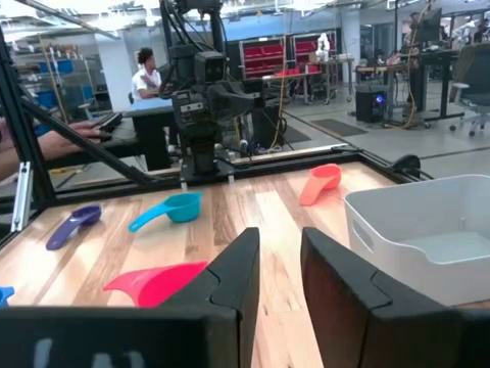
Would moving the gripper 40 cm in its pointing direction leave it still before the basket located at (464,235)? (Y/N)

N

Right or left: which way to slide the gripper toward the basket located at (464,235)?

right

